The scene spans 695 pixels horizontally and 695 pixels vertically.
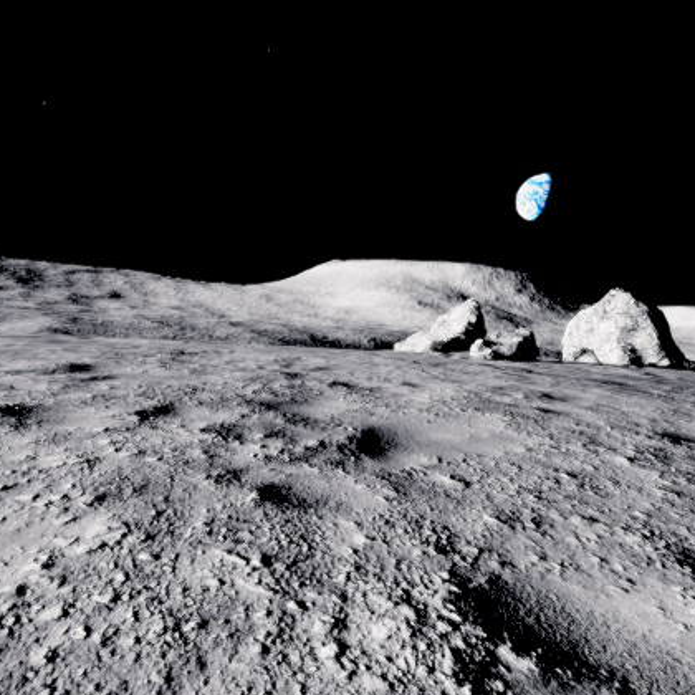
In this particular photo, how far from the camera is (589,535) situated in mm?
2522

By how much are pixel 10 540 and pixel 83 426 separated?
1922 mm

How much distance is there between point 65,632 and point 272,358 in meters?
10.5

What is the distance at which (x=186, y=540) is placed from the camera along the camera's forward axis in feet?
7.22

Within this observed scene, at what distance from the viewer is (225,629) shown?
1.66 meters

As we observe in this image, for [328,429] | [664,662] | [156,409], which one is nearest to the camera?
[664,662]

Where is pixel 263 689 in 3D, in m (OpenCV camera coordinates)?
(-0.21, 0.89, 1.43)

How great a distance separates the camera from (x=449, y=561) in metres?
2.15

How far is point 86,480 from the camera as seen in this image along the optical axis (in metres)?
2.82

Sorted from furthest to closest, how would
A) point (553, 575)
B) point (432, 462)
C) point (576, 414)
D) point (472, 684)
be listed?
point (576, 414) → point (432, 462) → point (553, 575) → point (472, 684)

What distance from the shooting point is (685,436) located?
5103mm

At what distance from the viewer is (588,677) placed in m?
1.52

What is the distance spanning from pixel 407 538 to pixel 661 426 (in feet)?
14.5

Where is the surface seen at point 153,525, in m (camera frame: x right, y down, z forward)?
(-0.83, 0.76, 2.32)

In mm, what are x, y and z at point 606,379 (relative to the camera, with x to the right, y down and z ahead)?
(5689, 708, 11523)

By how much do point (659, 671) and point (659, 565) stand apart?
31.7 inches

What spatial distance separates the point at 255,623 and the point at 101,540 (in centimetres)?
84

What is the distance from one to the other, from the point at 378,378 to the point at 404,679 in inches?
281

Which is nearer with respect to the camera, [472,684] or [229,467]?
[472,684]

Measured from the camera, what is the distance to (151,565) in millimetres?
1998

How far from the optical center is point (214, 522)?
2380 millimetres

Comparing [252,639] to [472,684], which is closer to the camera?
[472,684]

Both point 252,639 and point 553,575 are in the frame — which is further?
point 553,575
